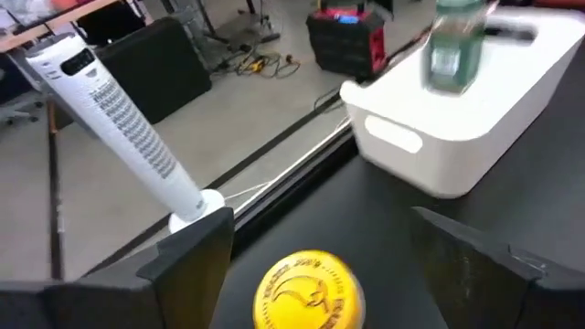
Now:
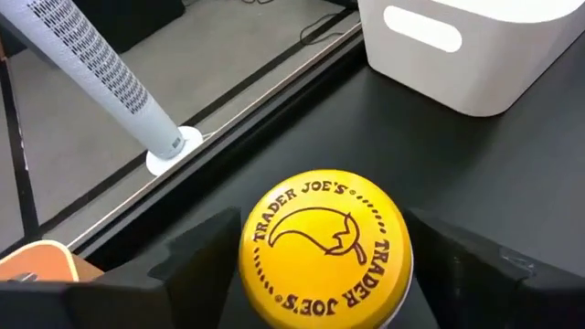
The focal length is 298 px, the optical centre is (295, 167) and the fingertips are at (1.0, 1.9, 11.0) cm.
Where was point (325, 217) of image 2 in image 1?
[307, 282]
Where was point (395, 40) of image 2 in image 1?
[375, 140]
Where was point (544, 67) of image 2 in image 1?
[491, 160]
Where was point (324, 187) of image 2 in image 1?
[307, 263]
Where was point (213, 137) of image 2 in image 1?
[239, 211]
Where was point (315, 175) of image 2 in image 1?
[303, 254]
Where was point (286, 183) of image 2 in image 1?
[285, 259]
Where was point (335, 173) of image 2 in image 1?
[316, 253]
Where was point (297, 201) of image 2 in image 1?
[291, 272]
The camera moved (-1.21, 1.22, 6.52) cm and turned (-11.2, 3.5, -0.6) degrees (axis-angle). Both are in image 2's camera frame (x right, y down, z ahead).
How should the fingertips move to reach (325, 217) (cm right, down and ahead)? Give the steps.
Same point in image 1: (307, 282)
Lens distortion: small
Corrected for the turn = (307, 282) rotated by (11.2, -3.5, 0.6) degrees = (288, 219)
Disparity in x = 288 − 325 = -37 px
Pixels from centre = 288 − 295 = -7 px
Depth = (focal length × move right − pixels from centre × move ahead) / disparity = (298 × (-1.21) − (-7) × 6.52) / (-37) = (-360.58 − (-45.64)) / (-37) = -314.94 / (-37) = 8.5 cm
Right of the camera = (x − centre x) × depth / focal length = (325 − 295) × 8.5 / 298 = 0.9 cm
Down from the camera = (y − centre y) × depth / focal length = (217 − 167) × 8.5 / 298 = 1.4 cm
Offset = (right, down, depth) − fingertips = (0.9, 1.4, 8.5) − (1.0, 1.9, 11.0) = (-0.1, -0.5, -2.5) cm
Would closing now pinch that exact spot? maybe
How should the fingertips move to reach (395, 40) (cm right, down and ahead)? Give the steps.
Same point in image 1: (375, 140)
Lens distortion: small
Corrected for the turn = (375, 140) rotated by (11.2, -3.5, 0.6) degrees = (359, 81)
Disparity in y = 81 − 40 = 41 px
Pixels from centre = 81 − 167 = -86 px
Depth = (focal length × move down − pixels from centre × move ahead) / disparity = (298 × 1.22 − (-86) × 6.52) / 41 = (363.56 − (-560.72)) / 41 = 924.28 / 41 = 22.5 cm
Right of the camera = (x − centre x) × depth / focal length = (395 − 295) × 22.5 / 298 = 7.6 cm
Down from the camera = (y − centre y) × depth / focal length = (40 − 167) × 22.5 / 298 = -9.6 cm
Offset = (right, down, depth) − fingertips = (7.6, -9.6, 22.5) − (1.0, 1.9, 11.0) = (6.6, -11.5, 11.5) cm
Would closing now pinch that exact spot? no
